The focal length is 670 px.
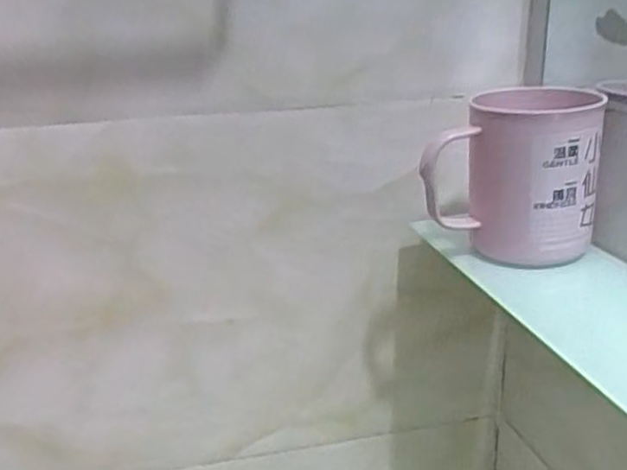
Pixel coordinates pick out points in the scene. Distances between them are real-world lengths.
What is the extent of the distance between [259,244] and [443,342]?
20.2 centimetres

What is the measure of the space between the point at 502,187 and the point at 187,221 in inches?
8.76

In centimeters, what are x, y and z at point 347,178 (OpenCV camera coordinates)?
(2.6, -4.4, 51.4)

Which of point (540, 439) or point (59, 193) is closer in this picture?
point (59, 193)

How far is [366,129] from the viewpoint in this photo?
51.6 cm

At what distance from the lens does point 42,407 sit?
1.695ft

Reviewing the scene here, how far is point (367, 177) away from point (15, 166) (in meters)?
0.252

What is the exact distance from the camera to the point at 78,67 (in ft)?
1.398

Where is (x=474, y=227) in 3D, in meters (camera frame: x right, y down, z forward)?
(0.107, -0.005, 0.446)

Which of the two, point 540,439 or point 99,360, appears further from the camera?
point 540,439

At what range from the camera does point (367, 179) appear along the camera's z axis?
20.39 inches

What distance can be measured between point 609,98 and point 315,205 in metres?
0.216

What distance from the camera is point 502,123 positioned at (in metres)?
0.412

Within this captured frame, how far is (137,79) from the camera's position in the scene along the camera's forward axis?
0.455m

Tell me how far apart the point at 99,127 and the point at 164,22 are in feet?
0.278

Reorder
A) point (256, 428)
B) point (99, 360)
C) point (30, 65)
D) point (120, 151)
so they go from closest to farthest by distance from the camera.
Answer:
point (30, 65) → point (120, 151) → point (99, 360) → point (256, 428)

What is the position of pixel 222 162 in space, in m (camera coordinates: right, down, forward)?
(-0.065, -0.052, 0.479)

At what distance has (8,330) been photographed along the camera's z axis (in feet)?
1.605

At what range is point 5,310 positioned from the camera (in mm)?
486

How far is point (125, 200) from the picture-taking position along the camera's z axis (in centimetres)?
47.1

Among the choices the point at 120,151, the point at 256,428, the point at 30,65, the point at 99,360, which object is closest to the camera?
the point at 30,65

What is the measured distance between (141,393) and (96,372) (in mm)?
41

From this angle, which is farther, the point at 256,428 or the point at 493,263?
the point at 256,428
